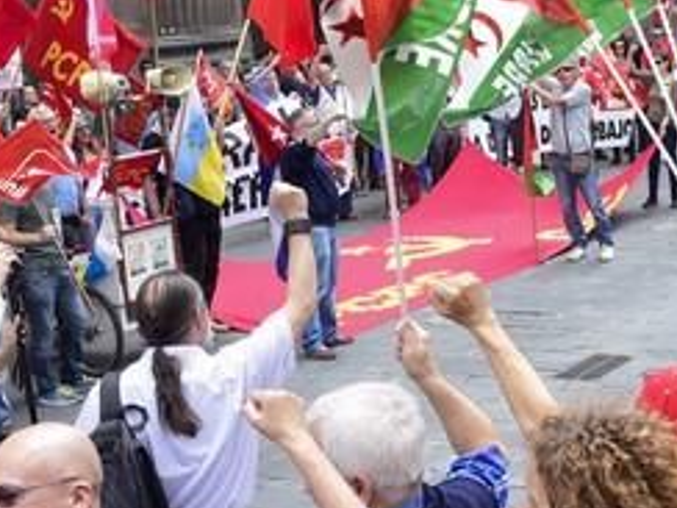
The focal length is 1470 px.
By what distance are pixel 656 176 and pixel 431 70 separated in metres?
11.4

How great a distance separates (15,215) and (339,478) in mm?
6622

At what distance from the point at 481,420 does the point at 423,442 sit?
0.49 m

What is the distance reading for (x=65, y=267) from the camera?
9.46m

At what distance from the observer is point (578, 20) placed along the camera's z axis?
5717mm

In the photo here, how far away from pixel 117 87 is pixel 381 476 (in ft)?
26.9

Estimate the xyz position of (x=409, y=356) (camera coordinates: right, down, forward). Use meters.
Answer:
(0.18, 0.26, 3.80)

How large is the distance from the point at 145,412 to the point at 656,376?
5.42 ft

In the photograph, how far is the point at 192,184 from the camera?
10.2 metres

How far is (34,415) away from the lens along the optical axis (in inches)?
351

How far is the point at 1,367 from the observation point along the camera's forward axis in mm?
5232

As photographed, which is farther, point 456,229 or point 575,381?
point 456,229

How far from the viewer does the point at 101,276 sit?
10.4 meters

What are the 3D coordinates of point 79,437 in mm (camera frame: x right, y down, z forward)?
(-551, 392, 3268)

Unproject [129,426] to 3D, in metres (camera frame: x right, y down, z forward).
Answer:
(-0.60, 0.49, 4.36)

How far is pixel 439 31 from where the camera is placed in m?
5.07

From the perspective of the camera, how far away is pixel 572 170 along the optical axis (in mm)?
12530

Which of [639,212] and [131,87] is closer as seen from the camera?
[131,87]

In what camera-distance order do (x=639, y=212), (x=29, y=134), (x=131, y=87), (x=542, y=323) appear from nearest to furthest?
1. (x=29, y=134)
2. (x=542, y=323)
3. (x=131, y=87)
4. (x=639, y=212)

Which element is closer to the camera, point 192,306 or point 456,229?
point 192,306

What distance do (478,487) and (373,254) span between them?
36.1 feet

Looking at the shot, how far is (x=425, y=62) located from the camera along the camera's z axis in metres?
5.12

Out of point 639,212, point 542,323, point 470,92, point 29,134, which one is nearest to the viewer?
point 470,92
